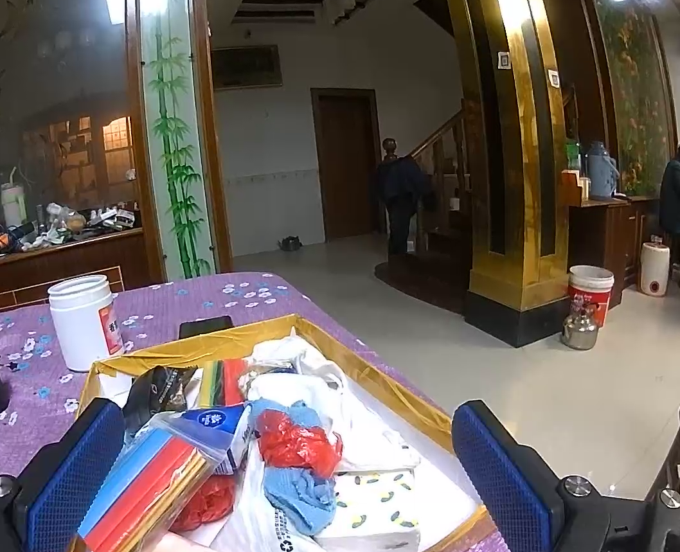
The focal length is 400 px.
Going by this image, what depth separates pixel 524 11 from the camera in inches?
64.35

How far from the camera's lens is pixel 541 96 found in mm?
1765

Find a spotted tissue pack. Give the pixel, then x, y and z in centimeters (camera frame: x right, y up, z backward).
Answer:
[375, 514], at (2.2, -11.9, -17.3)

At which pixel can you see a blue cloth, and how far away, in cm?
(301,488), 17.1 cm

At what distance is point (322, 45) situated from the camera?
15.100 ft

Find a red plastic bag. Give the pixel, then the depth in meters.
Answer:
(298, 443), 0.185 meters

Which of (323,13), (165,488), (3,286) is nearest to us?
(165,488)

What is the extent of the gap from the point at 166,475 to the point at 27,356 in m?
0.452

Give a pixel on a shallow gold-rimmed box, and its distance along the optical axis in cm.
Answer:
[403, 398], 26.2 cm

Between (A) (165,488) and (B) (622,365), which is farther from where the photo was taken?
(B) (622,365)

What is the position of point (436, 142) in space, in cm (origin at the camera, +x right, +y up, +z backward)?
(90.7, 121.2, -341.1)

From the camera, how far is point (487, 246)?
2160mm

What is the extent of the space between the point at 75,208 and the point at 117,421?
4.802 feet

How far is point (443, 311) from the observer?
262.5 cm

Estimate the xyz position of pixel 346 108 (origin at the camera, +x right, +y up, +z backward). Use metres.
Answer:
(0.139, 2.226, -4.972)

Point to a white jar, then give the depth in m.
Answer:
(83,321), 0.394 m

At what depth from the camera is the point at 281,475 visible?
0.578ft

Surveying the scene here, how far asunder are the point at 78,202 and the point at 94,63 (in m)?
0.547

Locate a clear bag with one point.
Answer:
(147,482)

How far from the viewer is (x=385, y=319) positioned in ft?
8.388

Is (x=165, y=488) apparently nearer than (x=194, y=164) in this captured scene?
Yes

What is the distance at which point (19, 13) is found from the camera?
907 mm

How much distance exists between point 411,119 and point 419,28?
132.8cm
